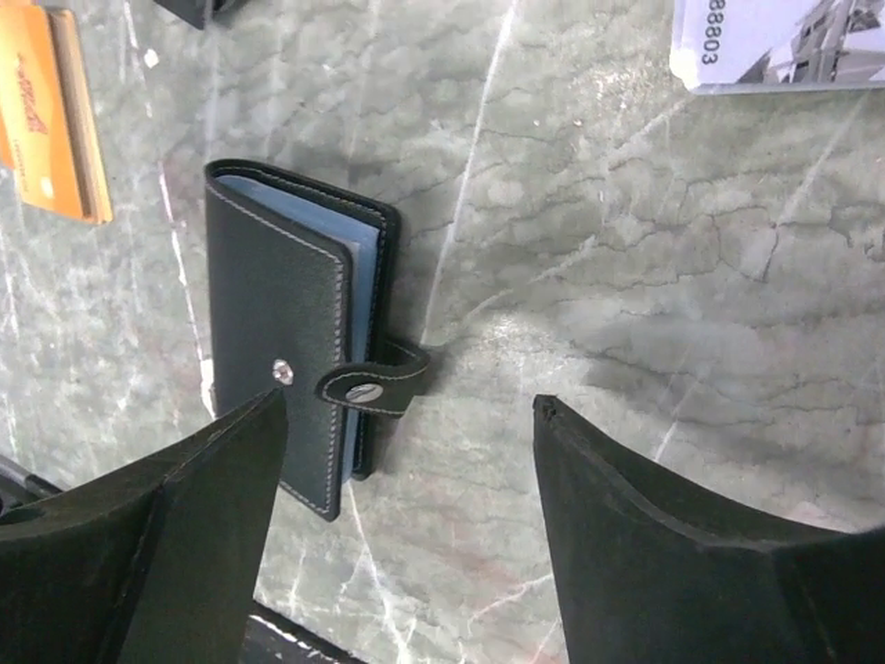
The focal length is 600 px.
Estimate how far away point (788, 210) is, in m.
0.122
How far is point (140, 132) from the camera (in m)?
0.237
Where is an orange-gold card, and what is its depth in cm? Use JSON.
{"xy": [20, 61], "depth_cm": 25.6}
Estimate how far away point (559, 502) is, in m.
0.118
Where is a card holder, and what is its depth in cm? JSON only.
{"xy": [302, 238], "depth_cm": 16.8}
